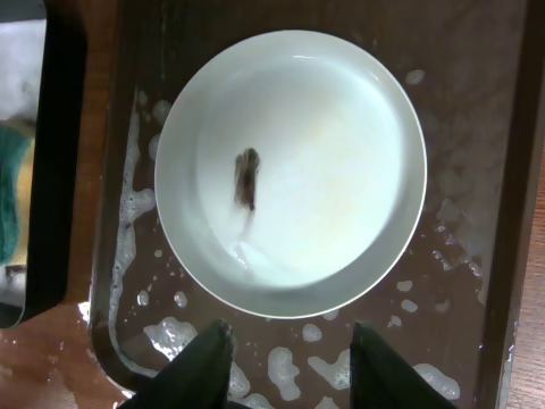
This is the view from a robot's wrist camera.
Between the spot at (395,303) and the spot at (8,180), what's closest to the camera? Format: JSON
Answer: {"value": "spot at (395,303)"}
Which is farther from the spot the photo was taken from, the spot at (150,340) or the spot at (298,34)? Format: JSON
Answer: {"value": "spot at (150,340)"}
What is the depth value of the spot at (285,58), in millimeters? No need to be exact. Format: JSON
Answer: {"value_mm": 261}
